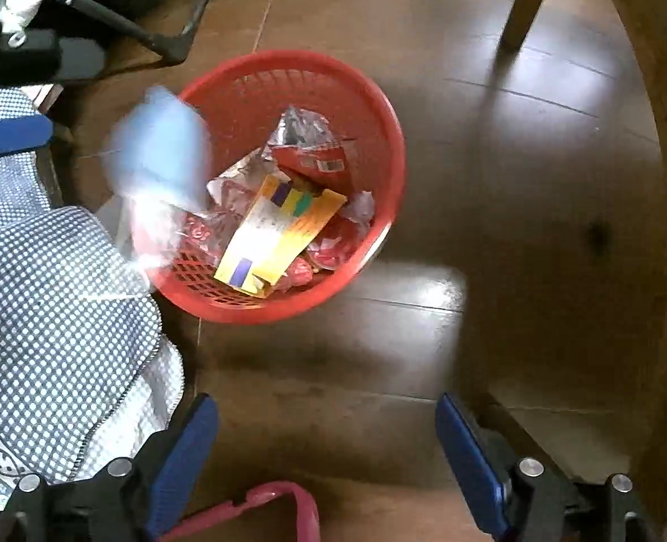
[request] Can you tell me whether point [185, 281] or point [527, 191] is closer to the camera?
1: point [185, 281]
2: point [527, 191]
[reply] 1
[request] Let me know the depth of point [167, 389].
1: 14 centimeters
2: 28 centimeters
[reply] 2
[request] So how far away from us is point [586, 161] in this picture?
1: 11 centimeters
2: 62 centimeters
3: 35 centimeters
4: 20 centimeters
[reply] 3
[request] How far is point [258, 270] from where the picture was taken?
1: 25 centimeters
2: 14 centimeters
[reply] 1
